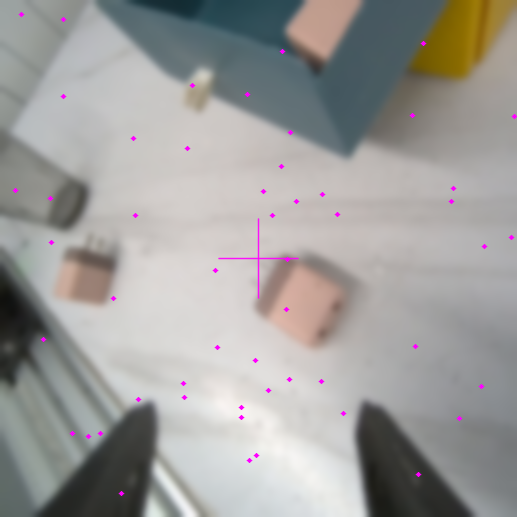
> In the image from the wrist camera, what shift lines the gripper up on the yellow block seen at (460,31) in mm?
Right: 120 millimetres / up: 101 millimetres
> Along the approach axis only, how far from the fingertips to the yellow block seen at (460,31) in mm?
Roughly 166 millimetres
